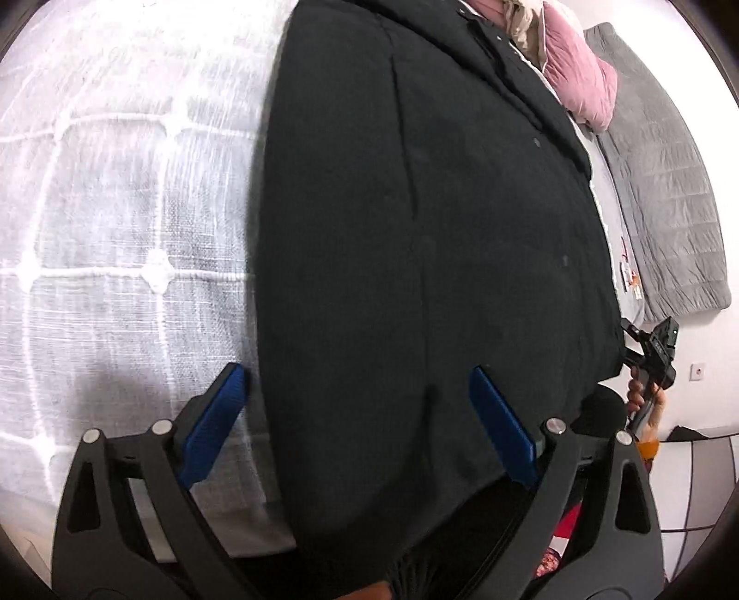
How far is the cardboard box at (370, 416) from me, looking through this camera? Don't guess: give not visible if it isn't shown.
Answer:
not visible
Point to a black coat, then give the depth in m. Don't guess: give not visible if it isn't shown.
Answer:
(416, 231), 0.141m
